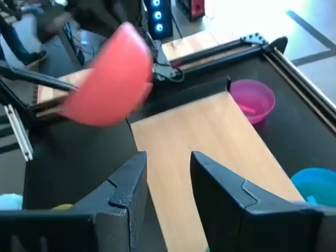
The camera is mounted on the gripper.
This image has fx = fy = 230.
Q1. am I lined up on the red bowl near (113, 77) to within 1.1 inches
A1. no

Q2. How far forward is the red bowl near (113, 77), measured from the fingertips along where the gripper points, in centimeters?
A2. 15.3

